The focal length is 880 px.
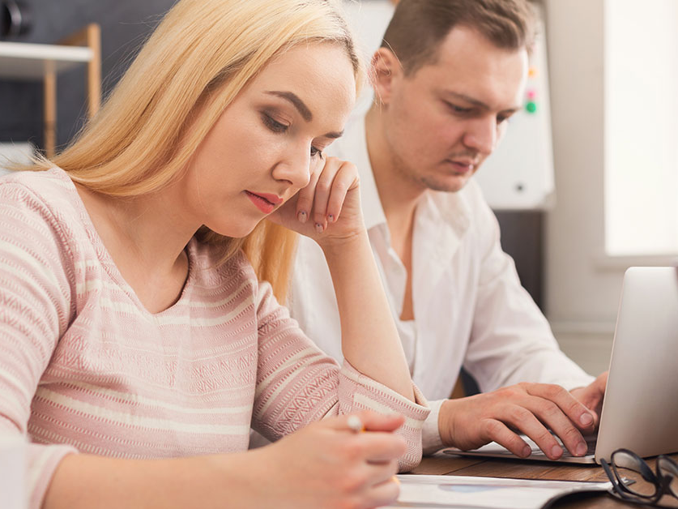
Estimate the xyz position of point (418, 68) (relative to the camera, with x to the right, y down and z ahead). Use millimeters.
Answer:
(157, -368, 1731)

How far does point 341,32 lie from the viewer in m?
0.99

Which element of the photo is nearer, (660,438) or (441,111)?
(660,438)

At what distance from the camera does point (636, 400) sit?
0.89 metres

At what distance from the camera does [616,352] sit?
876 mm

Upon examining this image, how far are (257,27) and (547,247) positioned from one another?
2.31m

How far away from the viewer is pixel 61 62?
270cm

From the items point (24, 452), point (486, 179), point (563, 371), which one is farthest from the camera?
point (486, 179)

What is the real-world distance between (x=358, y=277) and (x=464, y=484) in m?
0.35

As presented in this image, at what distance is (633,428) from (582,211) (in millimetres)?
2129

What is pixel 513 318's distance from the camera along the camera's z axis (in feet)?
5.59

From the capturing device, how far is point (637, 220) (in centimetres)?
285

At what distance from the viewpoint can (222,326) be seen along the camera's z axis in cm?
101

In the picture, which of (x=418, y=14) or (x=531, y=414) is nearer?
(x=531, y=414)

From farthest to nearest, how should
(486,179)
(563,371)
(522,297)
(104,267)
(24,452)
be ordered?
(486,179)
(522,297)
(563,371)
(104,267)
(24,452)

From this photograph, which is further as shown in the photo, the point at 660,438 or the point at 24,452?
the point at 660,438

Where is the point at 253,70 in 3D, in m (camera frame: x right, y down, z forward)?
(-0.09, -0.19, 0.90)

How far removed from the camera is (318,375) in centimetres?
107

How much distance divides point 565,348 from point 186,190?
2.24 m

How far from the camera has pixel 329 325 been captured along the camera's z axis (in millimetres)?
1539

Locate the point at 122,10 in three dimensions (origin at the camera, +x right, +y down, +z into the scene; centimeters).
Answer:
(-74, -84, 305)

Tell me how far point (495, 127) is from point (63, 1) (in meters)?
1.82

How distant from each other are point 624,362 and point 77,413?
54 centimetres
